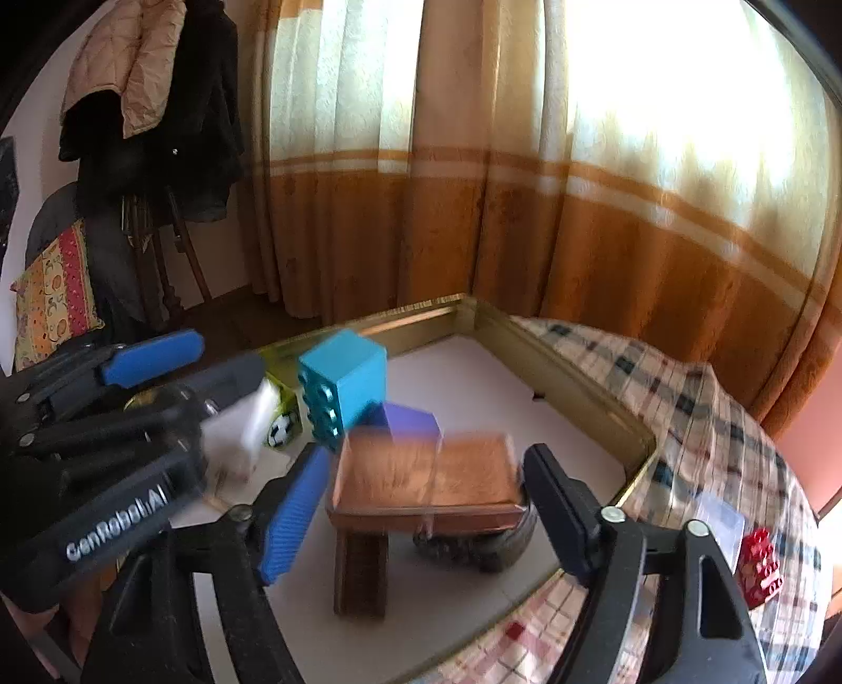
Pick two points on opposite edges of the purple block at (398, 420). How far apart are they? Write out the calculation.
True size ≈ 4.4 cm
Endpoints: (367, 412), (440, 431)
Size in pixels = √((440 - 367)² + (431 - 412)²) = 75 px
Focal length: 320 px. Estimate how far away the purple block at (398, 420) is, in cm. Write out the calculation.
Distance = focal length × true size / size in pixels = 320 × 4.4 / 75 = 18.8 cm
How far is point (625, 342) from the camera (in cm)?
31.7
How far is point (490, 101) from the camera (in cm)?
47.2
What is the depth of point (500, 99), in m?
0.468
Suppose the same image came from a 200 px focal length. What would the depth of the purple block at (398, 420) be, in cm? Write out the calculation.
Distance = focal length × true size / size in pixels = 200 × 4.4 / 75 = 11.7 cm
